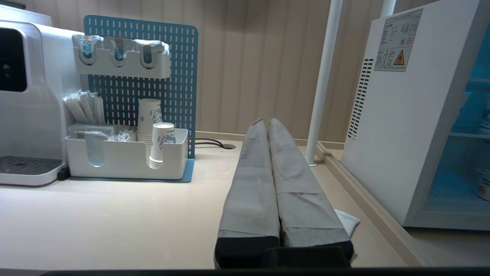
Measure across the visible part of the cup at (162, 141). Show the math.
True size ~ 5.5 cm
Edge pixels: (152, 140), (174, 143)
Size in pixels = sqrt((174 - 152)**2 + (143 - 140)**2) = 22 px
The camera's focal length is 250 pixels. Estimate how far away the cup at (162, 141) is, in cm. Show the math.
Distance = focal length * true size / size in pixels = 250 * 5.5 / 22 = 62.5 cm
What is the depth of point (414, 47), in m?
0.53
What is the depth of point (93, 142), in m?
0.60
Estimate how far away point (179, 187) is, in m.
0.63
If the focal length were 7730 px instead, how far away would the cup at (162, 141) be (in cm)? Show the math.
Distance = focal length * true size / size in pixels = 7730 * 5.5 / 22 = 1932.5 cm
